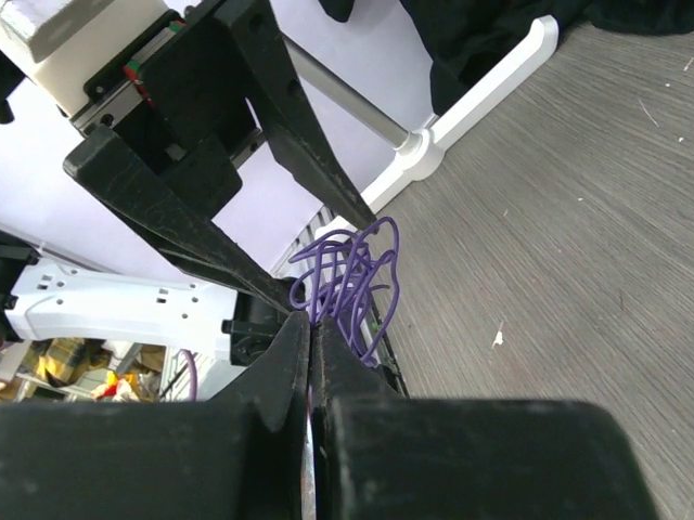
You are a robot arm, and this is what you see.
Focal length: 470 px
Q1. Estimate how far from the lens point (17, 232) is. Round it.
A1. 26 inches

Q2. What's nearer the camera in this picture, point (45, 106) or point (290, 339)?
A2. point (290, 339)

Q3. Point (97, 107) closer than 17 inches to the lens? True or false?
A3. true

Q4. Out of point (88, 100) and point (349, 207), which one is the farther away?
A4. point (349, 207)

Q5. Camera-to-point (425, 382) range? Round it.
A5. 17 inches

